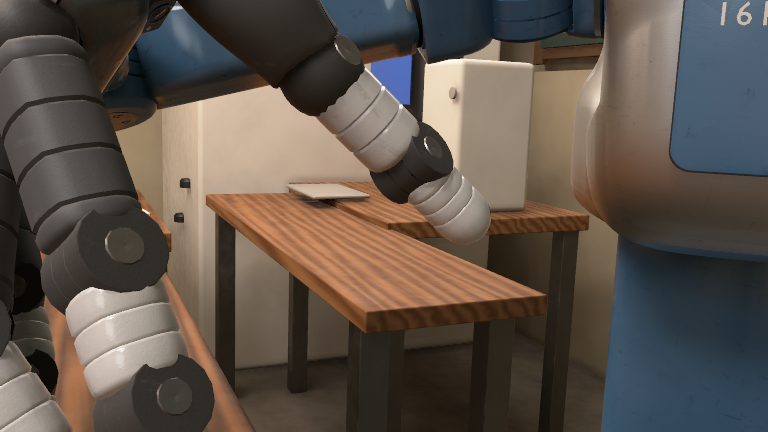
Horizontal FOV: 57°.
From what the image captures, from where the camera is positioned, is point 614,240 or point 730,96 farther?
point 614,240

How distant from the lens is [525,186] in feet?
7.297

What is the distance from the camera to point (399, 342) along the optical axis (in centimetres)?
205.9

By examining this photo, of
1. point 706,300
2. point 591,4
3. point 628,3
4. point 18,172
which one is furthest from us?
point 706,300

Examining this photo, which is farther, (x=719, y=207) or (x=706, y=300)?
(x=706, y=300)

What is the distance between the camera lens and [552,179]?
320.0cm

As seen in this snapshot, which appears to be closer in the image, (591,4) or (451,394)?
(591,4)

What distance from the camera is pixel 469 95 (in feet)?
6.862

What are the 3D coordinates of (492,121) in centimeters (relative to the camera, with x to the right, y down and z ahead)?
(32.5, -28.3, 213.7)

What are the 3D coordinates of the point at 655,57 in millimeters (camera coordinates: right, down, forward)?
(251, -146, 659)

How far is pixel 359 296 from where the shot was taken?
4.204 feet

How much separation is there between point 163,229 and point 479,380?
46.27 inches

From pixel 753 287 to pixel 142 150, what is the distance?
3.348m

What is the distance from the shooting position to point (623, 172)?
0.694 metres

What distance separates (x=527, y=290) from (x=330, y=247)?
1.726ft

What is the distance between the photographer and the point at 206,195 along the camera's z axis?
2.528 metres

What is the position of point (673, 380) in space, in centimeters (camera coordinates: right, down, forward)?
(37.2, 21.1, 91.7)

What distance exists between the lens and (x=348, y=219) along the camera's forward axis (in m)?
2.111

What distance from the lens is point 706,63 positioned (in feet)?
2.094

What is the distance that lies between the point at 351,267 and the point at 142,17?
131.2 centimetres

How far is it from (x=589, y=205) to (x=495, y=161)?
4.232ft

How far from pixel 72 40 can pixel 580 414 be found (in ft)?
8.642

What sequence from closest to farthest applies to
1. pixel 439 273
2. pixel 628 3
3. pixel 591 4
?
pixel 628 3
pixel 591 4
pixel 439 273
